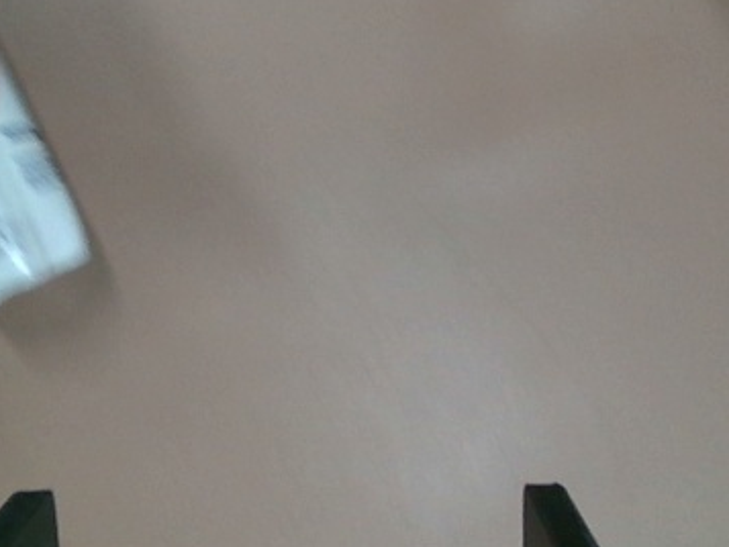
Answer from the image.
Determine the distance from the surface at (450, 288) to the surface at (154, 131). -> about 19.9 centimetres
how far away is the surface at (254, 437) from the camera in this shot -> about 47.6 centimetres
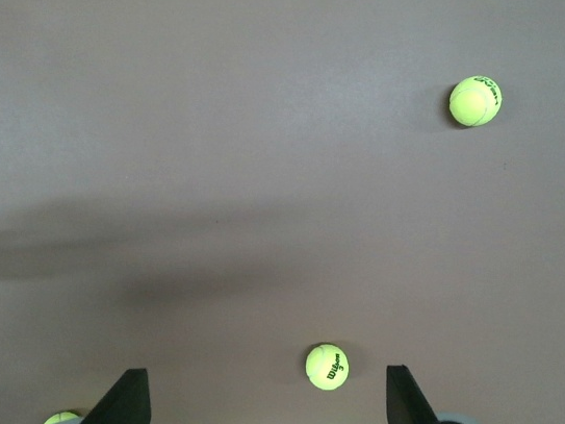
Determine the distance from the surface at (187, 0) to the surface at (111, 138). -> about 22.8 centimetres
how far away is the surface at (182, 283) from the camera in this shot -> about 65.4 centimetres
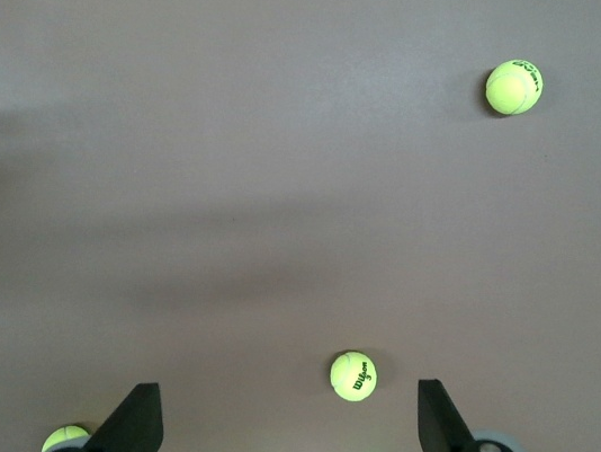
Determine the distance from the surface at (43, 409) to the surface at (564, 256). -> about 84.6 centimetres
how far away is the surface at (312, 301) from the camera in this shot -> about 65.3 centimetres
